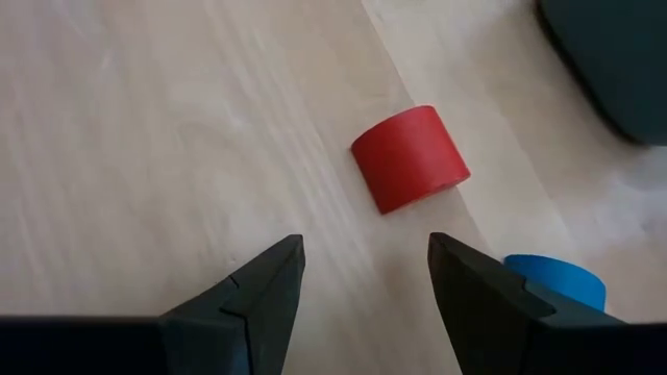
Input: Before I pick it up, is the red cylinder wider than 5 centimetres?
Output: No
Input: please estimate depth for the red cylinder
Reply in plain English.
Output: The distance from the camera to the red cylinder is 11.5 centimetres.
